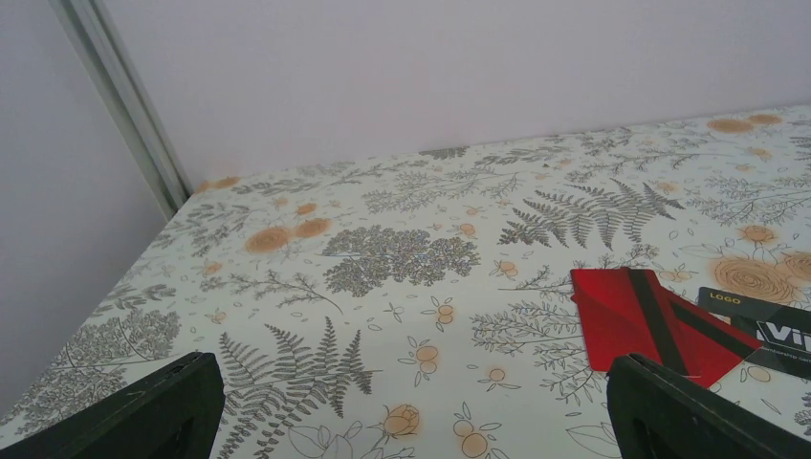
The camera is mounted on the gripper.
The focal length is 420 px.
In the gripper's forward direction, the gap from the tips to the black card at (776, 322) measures 5 inches.
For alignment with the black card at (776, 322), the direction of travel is right.
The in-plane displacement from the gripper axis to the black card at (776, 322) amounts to 8 inches to the right and 3 inches down.
